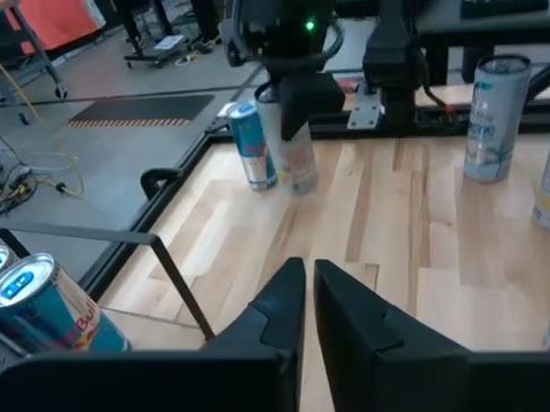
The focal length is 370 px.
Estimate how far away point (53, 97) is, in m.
4.013
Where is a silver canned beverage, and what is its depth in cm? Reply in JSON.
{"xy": [504, 69], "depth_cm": 42.3}
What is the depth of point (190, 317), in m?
0.446
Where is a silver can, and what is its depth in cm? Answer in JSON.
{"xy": [296, 177], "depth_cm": 55.9}
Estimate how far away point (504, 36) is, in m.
0.753
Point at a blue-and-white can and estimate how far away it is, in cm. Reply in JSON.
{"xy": [244, 120], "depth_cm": 52.4}
